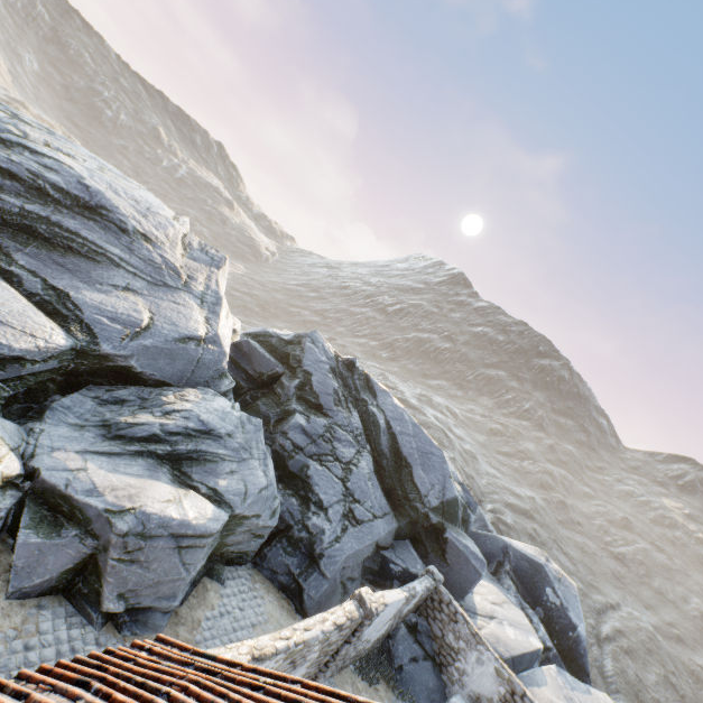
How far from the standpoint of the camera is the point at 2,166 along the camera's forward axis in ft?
38.1

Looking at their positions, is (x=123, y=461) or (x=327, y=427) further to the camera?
(x=327, y=427)

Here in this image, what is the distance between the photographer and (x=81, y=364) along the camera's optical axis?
10275 mm

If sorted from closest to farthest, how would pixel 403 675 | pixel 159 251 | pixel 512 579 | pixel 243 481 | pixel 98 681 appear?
pixel 98 681 → pixel 243 481 → pixel 403 675 → pixel 159 251 → pixel 512 579

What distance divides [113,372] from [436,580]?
13818 millimetres

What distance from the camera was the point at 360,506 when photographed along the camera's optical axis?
14311mm

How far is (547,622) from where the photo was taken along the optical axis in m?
19.1

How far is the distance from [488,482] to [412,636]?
115 ft

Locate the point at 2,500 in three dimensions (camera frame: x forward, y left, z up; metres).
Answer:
(7.29, 7.14, -3.07)

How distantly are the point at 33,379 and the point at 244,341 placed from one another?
31.7ft

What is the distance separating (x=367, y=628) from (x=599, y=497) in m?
71.4

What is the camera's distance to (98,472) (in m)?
8.52

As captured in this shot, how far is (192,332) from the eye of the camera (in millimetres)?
13111

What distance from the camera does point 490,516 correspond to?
119 feet

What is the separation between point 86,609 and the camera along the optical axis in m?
7.60

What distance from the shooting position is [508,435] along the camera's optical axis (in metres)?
66.7

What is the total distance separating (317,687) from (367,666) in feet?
35.1

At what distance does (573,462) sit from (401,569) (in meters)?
70.0

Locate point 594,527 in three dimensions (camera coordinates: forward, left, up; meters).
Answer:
(52.55, -35.65, -25.90)

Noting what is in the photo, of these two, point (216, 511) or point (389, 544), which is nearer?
point (216, 511)

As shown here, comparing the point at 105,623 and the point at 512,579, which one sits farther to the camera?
the point at 512,579

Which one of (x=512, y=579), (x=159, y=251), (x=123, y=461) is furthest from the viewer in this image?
(x=512, y=579)

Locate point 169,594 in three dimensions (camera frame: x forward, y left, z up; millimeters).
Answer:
(8480, 4321, -5809)
